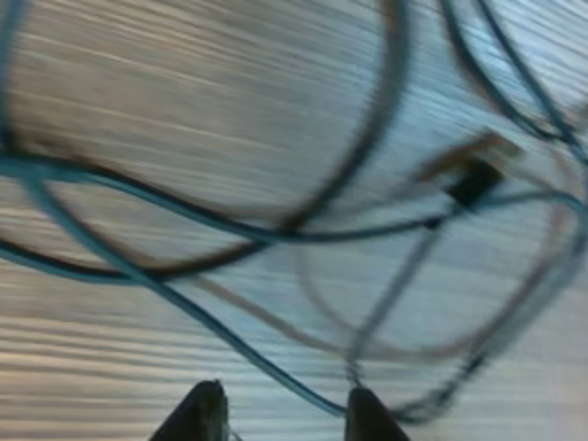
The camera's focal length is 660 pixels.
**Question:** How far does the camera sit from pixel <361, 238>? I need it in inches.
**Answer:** ~9.3 inches

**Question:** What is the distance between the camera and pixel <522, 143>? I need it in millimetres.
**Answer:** ~238 millimetres

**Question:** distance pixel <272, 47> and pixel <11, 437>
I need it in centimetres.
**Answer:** ~16.1 centimetres

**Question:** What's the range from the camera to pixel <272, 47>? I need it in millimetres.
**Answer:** ~179 millimetres

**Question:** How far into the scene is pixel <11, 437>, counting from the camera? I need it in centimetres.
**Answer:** ~22.8 centimetres

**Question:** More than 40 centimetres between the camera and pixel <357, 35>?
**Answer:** no

